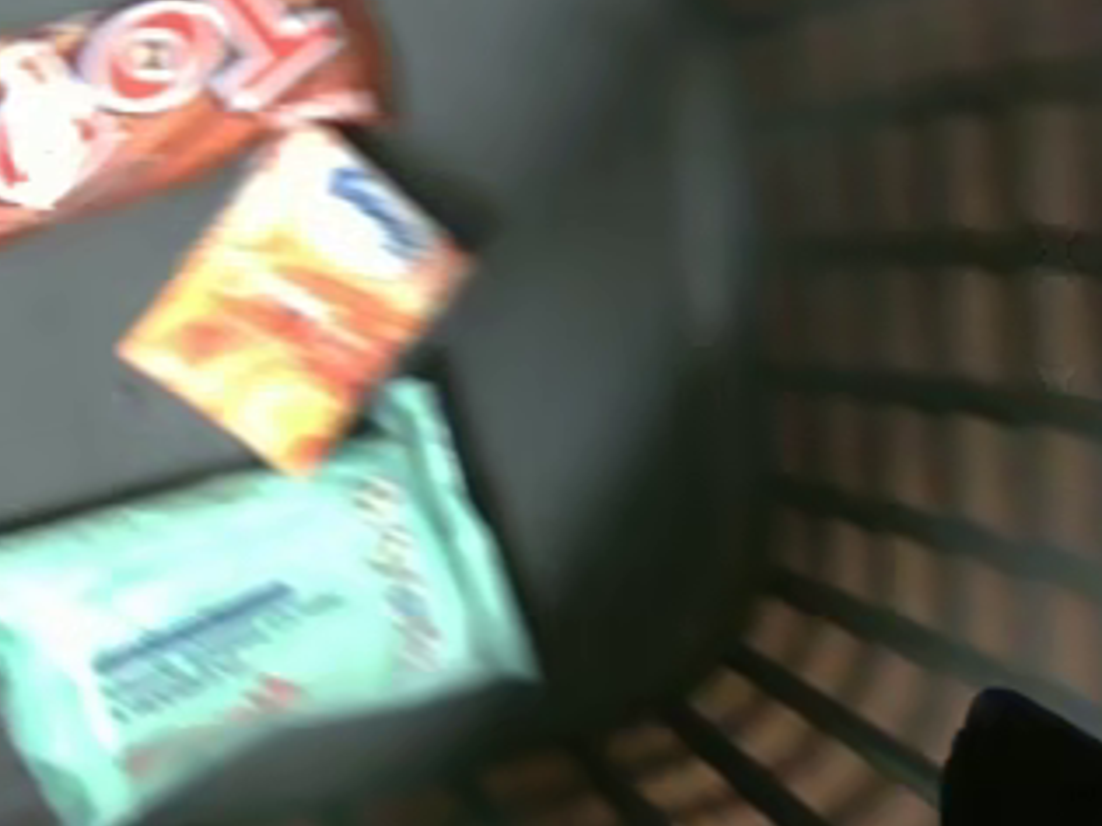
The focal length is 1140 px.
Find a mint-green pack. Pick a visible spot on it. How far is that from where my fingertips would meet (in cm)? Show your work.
Where the fingertips would meet: at (444, 752), depth ≈ 9.5 cm
Mint-green pack: at (250, 607), depth ≈ 28.4 cm
Forward = object depth - fingertip depth = 28.4 - 9.5 = 18.9 cm
Right of the fingertips ≈ -5.0 cm
Down from the fingertips ≈ 3.0 cm
Total distance = sqrt(forward^2 + right^2 + down^2) = sqrt(18.9^2 + (-5.0)^2 + 3.0^2) = 19.8 cm
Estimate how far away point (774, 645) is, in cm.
32.8
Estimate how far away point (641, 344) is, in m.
0.332
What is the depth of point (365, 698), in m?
0.297
